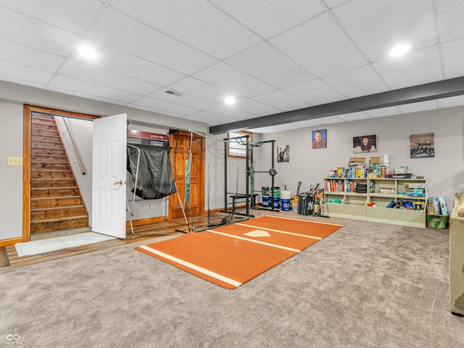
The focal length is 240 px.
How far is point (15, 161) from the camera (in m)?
3.740
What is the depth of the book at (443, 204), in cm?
457.4
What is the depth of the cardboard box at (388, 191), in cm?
534.8
